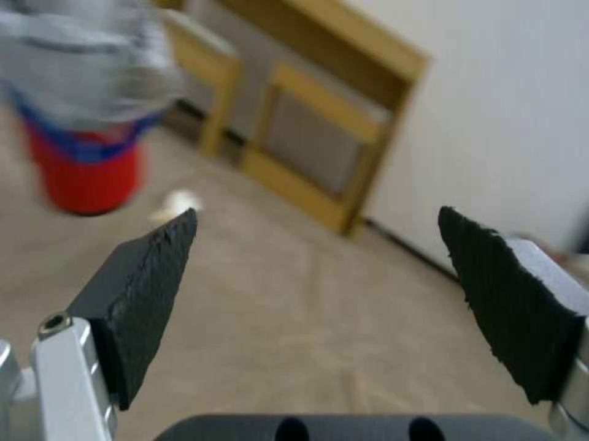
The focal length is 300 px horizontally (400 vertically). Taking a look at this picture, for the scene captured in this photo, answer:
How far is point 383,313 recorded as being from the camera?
1.101 metres

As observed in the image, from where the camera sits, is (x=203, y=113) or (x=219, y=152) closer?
(x=219, y=152)

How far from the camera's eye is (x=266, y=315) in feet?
2.483

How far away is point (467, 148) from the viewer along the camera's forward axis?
1828 mm

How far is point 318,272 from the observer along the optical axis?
3.585 ft

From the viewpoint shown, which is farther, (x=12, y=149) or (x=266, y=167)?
(x=266, y=167)

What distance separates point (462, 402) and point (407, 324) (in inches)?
10.60

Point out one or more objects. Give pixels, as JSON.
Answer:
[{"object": "blue band", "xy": [89, 150]}]

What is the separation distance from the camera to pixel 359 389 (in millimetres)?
710

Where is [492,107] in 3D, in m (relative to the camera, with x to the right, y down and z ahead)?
(1.170, -0.496, 1.769)

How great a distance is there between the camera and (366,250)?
1588 millimetres

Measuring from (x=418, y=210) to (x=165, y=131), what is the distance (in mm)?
1532

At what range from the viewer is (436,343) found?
1.116 m

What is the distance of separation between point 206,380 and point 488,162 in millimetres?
1930

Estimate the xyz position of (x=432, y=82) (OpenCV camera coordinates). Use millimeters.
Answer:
(813, -609, 1781)

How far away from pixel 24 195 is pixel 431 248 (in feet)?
6.526

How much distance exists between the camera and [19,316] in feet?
1.488

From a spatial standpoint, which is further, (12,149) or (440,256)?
(440,256)
